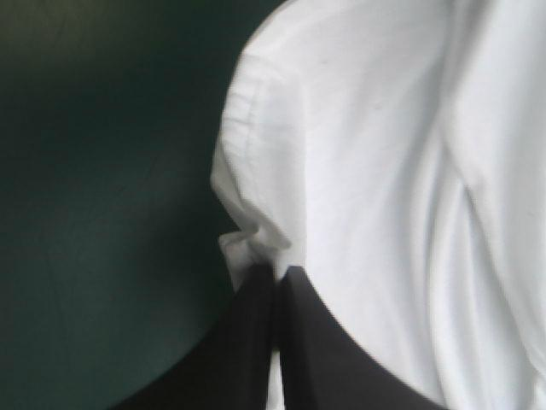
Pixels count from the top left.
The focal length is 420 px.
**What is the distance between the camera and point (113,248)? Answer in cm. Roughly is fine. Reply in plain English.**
The depth of point (113,248) is 28 cm.

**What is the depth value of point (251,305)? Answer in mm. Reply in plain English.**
The distance between the lens and point (251,305) is 95 mm.

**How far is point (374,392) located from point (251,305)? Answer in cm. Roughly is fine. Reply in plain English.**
distance from point (374,392) to point (251,305) is roughly 4 cm

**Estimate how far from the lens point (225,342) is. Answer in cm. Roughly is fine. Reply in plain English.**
From the viewpoint of this photo, point (225,342) is 8 cm away.

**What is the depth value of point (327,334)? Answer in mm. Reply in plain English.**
Seen from the camera, point (327,334) lies at a depth of 83 mm.

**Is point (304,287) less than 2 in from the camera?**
no

